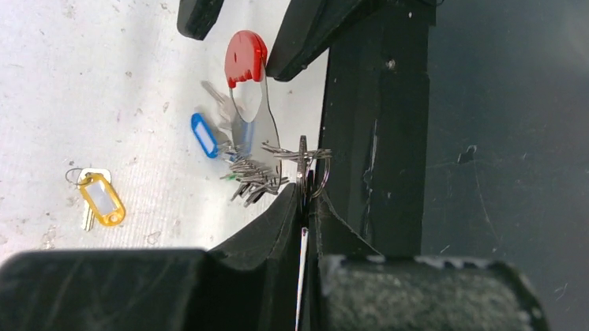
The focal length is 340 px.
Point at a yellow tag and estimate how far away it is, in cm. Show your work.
Location: (98, 192)
Edge pixels: (86, 174), (116, 223)
Size in the image = sqrt((116 - 86)^2 + (223 - 174)^2) = 57 px
True size ≈ 5.0 cm
Distance from the camera = focal length * true size / size in the image = 340 * 5.0 / 57 = 29.8 cm
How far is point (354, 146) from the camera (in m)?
0.38
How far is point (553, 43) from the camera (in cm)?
50.9
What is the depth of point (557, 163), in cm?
47.8
